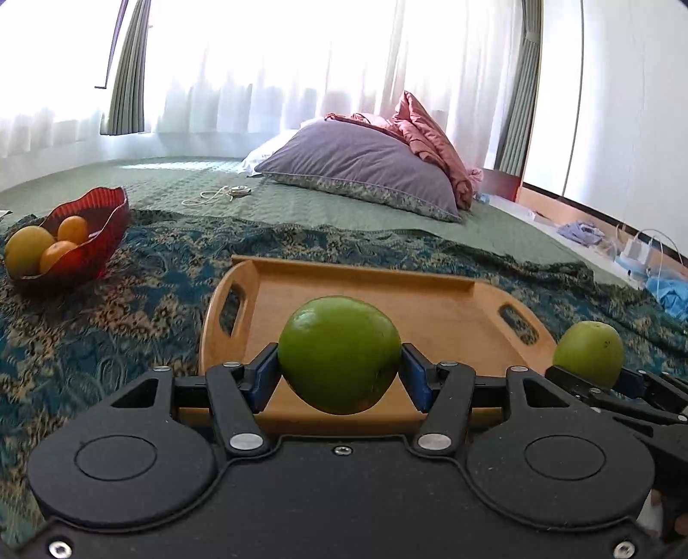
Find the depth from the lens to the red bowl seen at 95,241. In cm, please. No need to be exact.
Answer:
The depth is 28 cm.
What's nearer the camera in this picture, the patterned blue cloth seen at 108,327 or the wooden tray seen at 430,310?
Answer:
the patterned blue cloth
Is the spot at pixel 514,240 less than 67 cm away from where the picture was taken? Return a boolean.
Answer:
false
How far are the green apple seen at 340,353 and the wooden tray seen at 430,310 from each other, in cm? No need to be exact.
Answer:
Best guess: 29 cm.
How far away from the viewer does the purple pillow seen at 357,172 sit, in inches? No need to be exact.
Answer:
It's roughly 38 in from the lens.
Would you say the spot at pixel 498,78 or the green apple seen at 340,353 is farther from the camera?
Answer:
I think the spot at pixel 498,78.
